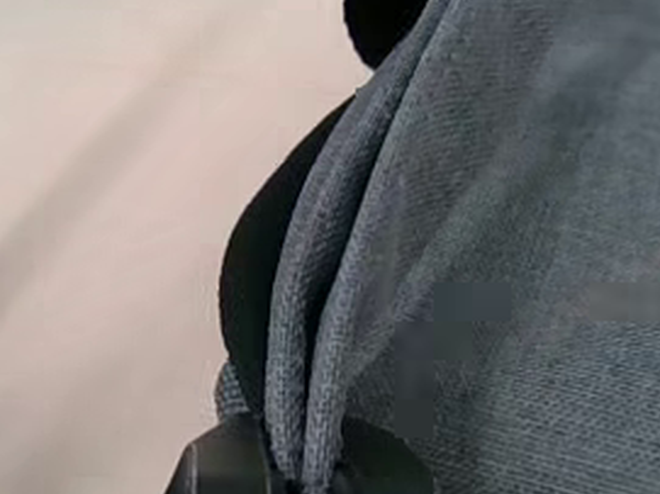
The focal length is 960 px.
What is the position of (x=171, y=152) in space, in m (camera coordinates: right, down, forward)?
(-0.062, -0.036, 0.373)

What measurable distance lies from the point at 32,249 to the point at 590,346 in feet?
0.925

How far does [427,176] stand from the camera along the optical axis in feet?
0.326

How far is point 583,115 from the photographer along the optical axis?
0.149m

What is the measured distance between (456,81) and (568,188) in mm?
40

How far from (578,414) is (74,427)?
7.91 inches

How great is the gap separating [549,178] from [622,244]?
15mm

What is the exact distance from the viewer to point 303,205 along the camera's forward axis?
0.305ft

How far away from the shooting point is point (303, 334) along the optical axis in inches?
3.44

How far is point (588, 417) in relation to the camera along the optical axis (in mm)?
107

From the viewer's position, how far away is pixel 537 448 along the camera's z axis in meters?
0.105

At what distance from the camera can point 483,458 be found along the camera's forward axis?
0.343 feet

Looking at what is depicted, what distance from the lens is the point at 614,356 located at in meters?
0.113

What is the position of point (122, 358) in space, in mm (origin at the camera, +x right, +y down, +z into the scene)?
(-64, 35, 292)

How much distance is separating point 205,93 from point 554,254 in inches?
11.33

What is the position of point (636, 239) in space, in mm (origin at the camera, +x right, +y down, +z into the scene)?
(38, 0, 128)

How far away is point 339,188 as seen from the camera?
93 mm

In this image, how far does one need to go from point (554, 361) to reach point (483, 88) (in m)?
0.032
